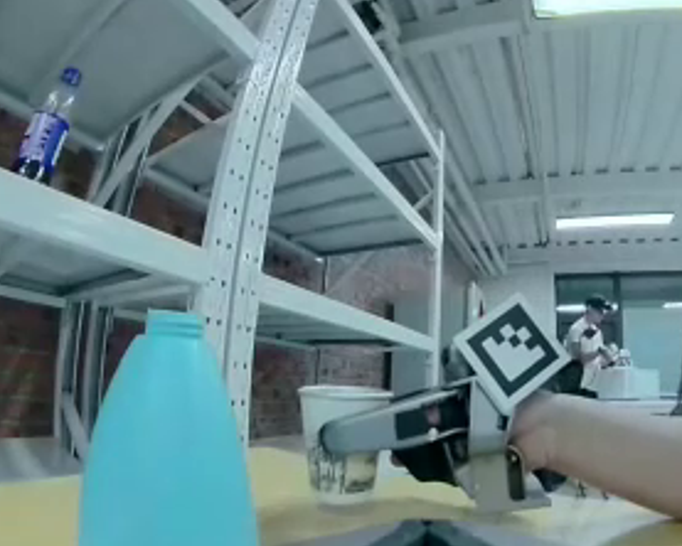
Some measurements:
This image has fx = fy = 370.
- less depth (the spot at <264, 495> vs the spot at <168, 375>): the spot at <168, 375>
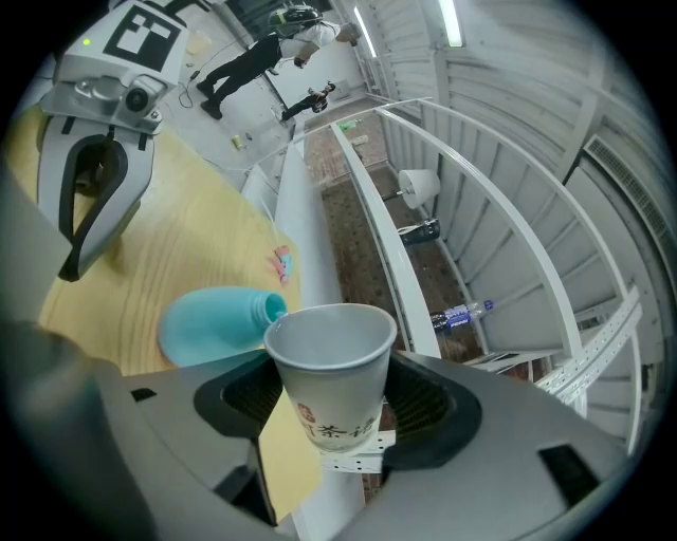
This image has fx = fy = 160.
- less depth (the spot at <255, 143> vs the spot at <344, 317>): the spot at <344, 317>
